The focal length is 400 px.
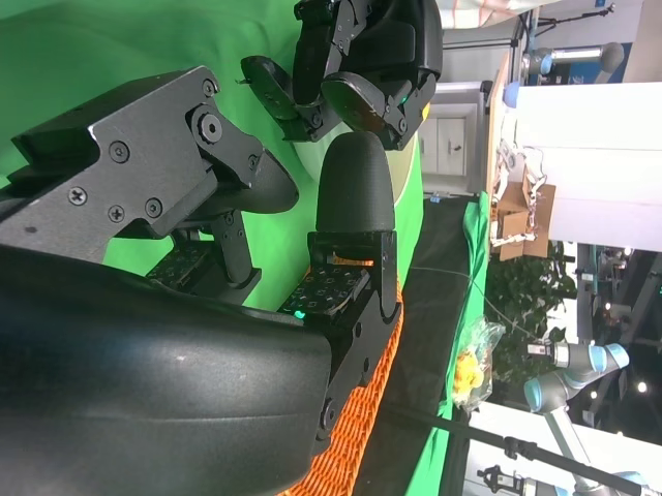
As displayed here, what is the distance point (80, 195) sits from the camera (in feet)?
0.265

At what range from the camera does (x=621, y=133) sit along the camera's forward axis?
2.081 metres

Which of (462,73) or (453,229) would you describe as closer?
(453,229)

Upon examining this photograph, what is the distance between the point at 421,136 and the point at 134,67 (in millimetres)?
2164

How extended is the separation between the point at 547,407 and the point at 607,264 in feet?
12.096

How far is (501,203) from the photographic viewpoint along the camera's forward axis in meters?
2.234

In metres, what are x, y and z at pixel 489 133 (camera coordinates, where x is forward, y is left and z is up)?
(1.915, -0.738, 0.543)

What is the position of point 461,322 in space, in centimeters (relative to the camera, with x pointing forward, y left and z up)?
(107.1, -33.7, -20.2)

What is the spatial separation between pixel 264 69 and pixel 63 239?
0.160 m

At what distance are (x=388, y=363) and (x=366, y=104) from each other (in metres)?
0.391

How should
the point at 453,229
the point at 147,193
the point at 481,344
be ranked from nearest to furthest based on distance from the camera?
the point at 147,193, the point at 481,344, the point at 453,229

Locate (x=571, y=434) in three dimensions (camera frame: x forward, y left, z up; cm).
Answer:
(143.7, -85.3, -67.8)

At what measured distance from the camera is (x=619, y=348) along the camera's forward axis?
1.189 meters

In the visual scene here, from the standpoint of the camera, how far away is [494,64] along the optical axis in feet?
7.121

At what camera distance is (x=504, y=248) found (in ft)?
7.708

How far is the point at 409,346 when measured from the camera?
3.339 ft

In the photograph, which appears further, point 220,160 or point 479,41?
point 479,41

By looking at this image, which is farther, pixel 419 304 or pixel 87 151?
pixel 419 304

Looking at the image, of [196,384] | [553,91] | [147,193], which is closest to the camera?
[196,384]

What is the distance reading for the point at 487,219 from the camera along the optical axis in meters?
1.358

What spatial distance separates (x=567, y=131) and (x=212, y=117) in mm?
2501

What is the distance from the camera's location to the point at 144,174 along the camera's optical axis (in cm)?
9.3
